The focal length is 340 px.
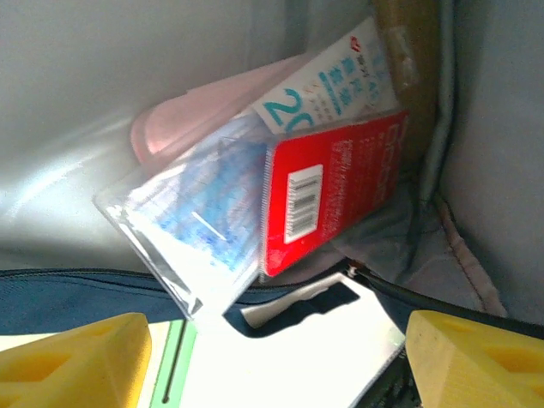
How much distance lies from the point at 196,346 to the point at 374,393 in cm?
23.0

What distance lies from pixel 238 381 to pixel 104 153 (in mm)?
192

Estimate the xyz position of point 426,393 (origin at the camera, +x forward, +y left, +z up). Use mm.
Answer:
(83, -39, -47)

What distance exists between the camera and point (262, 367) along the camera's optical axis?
0.269m

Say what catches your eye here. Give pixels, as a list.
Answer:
- red notebook (341,183)
- clear pouch (190,225)

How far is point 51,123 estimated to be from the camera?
153mm

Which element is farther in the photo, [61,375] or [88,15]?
[88,15]

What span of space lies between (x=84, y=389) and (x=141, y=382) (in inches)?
1.15

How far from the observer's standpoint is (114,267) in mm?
187

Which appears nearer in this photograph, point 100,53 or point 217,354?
point 100,53

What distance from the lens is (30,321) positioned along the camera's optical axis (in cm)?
15.6

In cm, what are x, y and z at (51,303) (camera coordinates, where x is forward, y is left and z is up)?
(15.9, 10.5, -4.8)

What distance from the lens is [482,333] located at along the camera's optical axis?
7.4 cm

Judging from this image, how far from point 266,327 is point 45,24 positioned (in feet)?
0.742

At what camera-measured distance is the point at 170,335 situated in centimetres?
21.0

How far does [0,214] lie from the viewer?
0.154 metres

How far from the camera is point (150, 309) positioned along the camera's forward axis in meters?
0.190

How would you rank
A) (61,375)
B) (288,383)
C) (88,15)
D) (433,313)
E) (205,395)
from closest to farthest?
1. (61,375)
2. (433,313)
3. (88,15)
4. (205,395)
5. (288,383)
